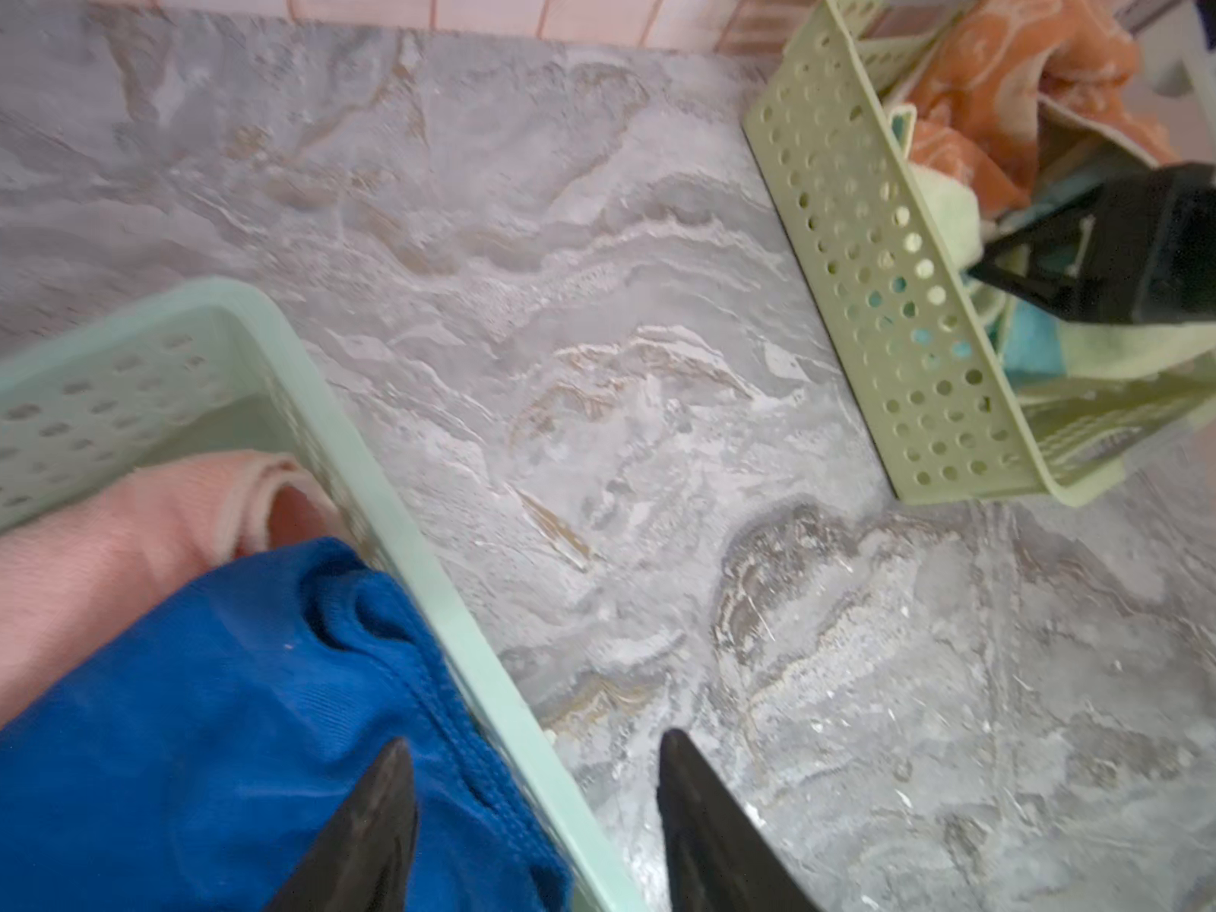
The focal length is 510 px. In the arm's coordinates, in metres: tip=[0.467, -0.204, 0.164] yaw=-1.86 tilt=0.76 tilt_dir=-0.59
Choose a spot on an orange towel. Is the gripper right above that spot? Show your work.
Orange towel: at (1033, 58)
Going straight down, the gripper lands at: (463, 697)
Offset right in the image ~ 0.315 m
Offset up in the image ~ 0.313 m
Image right, in the arm's axes = (cos(yaw), sin(yaw)) = (cos(-1.86), sin(-1.86)) = (-0.285, -0.958)
Image up, in the arm's axes = (-sin(yaw), cos(yaw)) = (0.958, -0.285)
Move = offset right * image right + offset up * image up = 0.315 * (-0.285, -0.958) + 0.313 * (0.958, -0.285) = (0.210, -0.391) m
Target = tip + move = (0.467, -0.204) + (0.210, -0.391) = (0.677, -0.595) m
Distance to move = sqrt(0.210**2 + (-0.391)**2) = 0.444 m
Lined up (within 0.02 m)? 0.444 >= 0.02, so no
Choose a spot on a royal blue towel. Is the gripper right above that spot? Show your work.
Royal blue towel: at (162, 786)
Going straight down, the gripper lands at: (463, 697)
Offset right in the image ~ -0.093 m
Offset up in the image ~ -0.027 m
Image right, in the arm's axes = (cos(yaw), sin(yaw)) = (cos(-1.86), sin(-1.86)) = (-0.285, -0.958)
Image up, in the arm's axes = (-sin(yaw), cos(yaw)) = (0.958, -0.285)
Move = offset right * image right + offset up * image up = -0.093 * (-0.285, -0.958) + (-0.027) * (0.958, -0.285) = (0.001, 0.097) m
Target = tip + move = (0.467, -0.204) + (0.001, 0.097) = (0.468, -0.107) m
Distance to move = sqrt(0.001**2 + 0.097**2) = 0.097 m
Lined up (within 0.02 m)? 0.097 >= 0.02, so no
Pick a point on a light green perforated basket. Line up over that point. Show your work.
Light green perforated basket: at (957, 441)
Going straight down, the gripper lands at: (463, 697)
Offset right in the image ~ 0.272 m
Offset up in the image ~ 0.108 m
Image right, in the arm's axes = (cos(yaw), sin(yaw)) = (cos(-1.86), sin(-1.86)) = (-0.285, -0.958)
Image up, in the arm's axes = (-sin(yaw), cos(yaw)) = (0.958, -0.285)
Move = offset right * image right + offset up * image up = 0.272 * (-0.285, -0.958) + 0.108 * (0.958, -0.285) = (0.026, -0.291) m
Target = tip + move = (0.467, -0.204) + (0.026, -0.291) = (0.493, -0.495) m
Distance to move = sqrt(0.026**2 + (-0.291)**2) = 0.292 m
Lined up before the move (within 0.02 m)? 0.292 >= 0.02, so no
